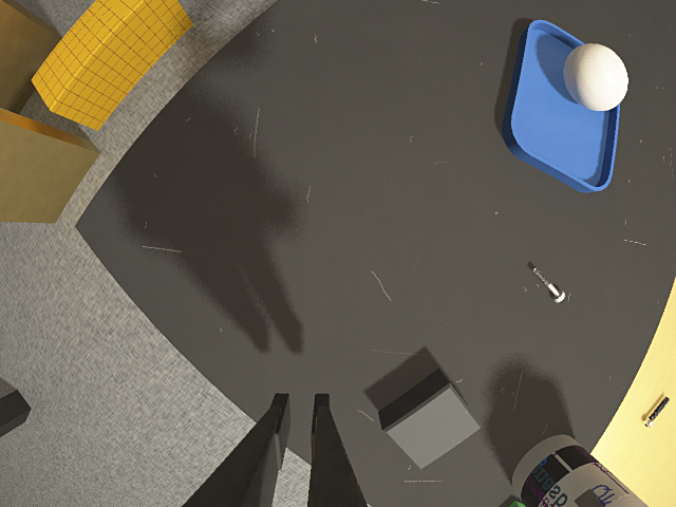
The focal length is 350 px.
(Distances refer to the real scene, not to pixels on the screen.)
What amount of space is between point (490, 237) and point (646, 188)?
0.135 metres

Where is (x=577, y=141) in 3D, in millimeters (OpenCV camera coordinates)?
(140, -66, 161)

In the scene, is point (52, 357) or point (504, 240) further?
point (52, 357)

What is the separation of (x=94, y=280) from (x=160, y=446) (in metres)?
0.710

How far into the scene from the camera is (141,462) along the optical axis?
1.130m

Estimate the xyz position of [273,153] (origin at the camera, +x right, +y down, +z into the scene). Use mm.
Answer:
(-32, -50, 166)

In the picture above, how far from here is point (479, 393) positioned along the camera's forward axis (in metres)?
0.172

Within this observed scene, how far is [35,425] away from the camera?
1131 mm

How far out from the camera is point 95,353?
43.55 inches

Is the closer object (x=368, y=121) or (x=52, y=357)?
(x=368, y=121)

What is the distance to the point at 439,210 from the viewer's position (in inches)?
6.57

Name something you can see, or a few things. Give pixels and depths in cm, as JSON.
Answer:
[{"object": "bolt", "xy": [556, 293], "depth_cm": 16.4}, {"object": "block", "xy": [428, 419], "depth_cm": 14.9}, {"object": "ball", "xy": [595, 77], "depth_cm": 12.8}, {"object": "tray", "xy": [557, 114], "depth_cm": 16.1}]

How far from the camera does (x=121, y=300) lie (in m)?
1.095

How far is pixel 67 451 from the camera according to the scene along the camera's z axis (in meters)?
1.135

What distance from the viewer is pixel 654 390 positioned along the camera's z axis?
0.172 metres

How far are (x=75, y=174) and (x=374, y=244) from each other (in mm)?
1341

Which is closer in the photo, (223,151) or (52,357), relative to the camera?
(223,151)

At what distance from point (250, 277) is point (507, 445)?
18.3 cm
